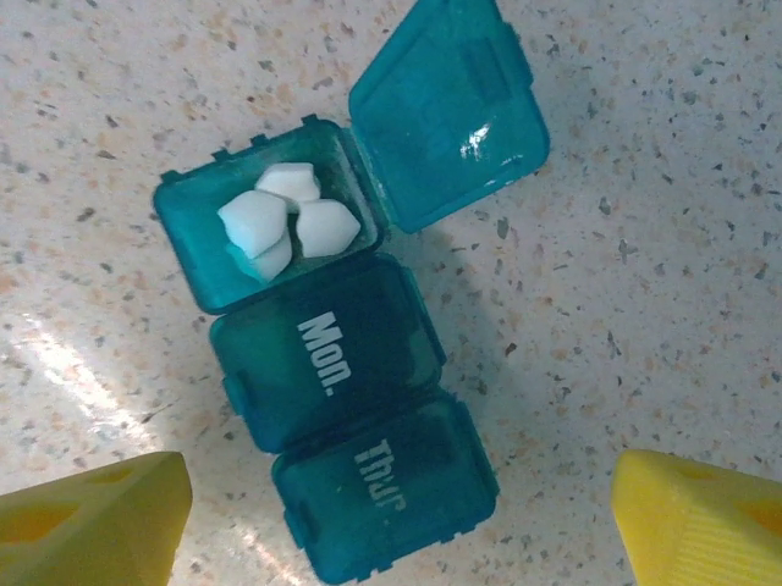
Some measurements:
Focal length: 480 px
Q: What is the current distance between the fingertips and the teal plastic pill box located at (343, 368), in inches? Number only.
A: 0.9
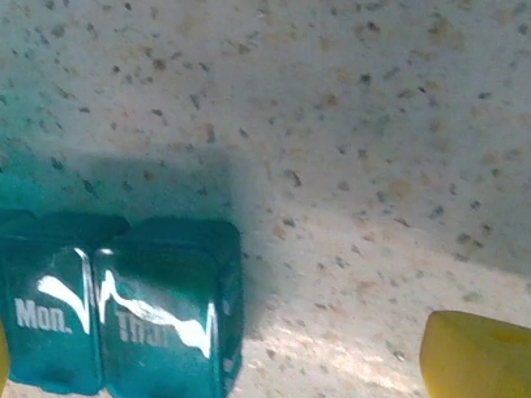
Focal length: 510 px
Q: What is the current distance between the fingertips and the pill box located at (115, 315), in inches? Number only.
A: 1.1
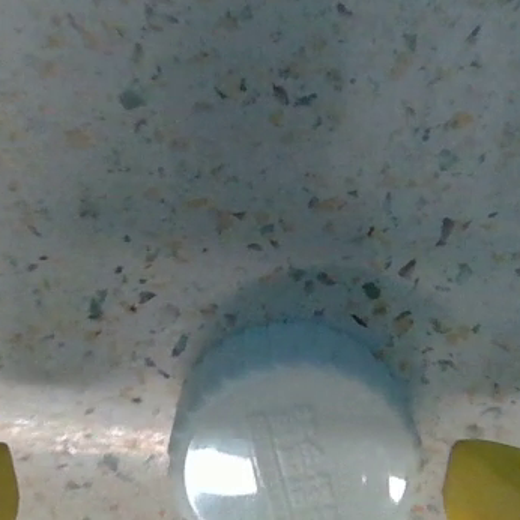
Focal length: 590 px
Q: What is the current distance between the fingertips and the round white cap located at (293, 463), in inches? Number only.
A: 0.4
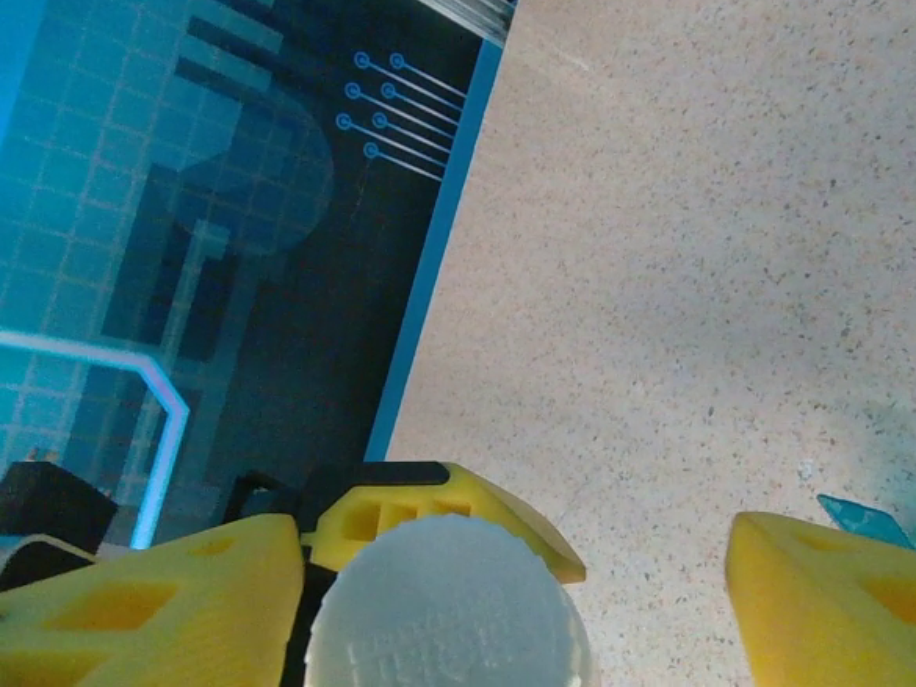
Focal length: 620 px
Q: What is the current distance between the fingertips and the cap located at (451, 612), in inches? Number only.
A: 0.5
